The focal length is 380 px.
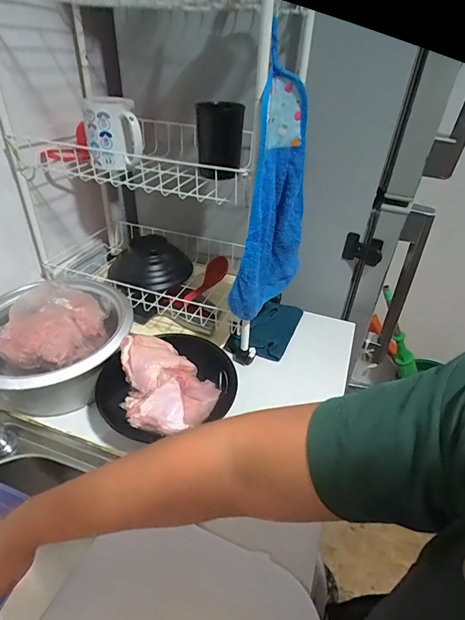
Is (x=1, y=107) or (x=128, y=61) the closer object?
(x=1, y=107)

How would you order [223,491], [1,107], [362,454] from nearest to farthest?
1. [362,454]
2. [223,491]
3. [1,107]

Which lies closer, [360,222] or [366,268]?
[366,268]

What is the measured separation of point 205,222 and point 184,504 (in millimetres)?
552

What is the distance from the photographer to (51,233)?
0.718 m

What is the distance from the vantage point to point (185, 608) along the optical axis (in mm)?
379

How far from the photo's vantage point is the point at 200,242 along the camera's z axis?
803 mm

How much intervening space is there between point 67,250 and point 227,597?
2.118 ft

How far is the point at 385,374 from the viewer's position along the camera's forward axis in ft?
5.071

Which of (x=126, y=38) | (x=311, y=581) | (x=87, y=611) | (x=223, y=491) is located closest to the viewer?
(x=223, y=491)

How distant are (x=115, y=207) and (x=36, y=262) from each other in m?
0.257

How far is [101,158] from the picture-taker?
0.595m

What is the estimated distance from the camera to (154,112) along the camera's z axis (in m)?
0.707

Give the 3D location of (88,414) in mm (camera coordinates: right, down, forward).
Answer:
(-216, 156, 574)

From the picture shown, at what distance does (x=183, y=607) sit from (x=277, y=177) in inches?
19.41

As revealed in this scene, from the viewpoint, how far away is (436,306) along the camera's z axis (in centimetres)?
85.3

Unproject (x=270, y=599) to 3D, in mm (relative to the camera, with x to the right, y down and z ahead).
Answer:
(39, 299, 396)

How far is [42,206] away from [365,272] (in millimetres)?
607

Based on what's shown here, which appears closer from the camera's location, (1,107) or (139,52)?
(1,107)

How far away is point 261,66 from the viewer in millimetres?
408

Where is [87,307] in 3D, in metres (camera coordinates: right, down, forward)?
(-0.228, -0.003, 0.601)

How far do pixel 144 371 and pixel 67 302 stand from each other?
0.549 feet

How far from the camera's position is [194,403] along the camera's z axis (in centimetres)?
51.5
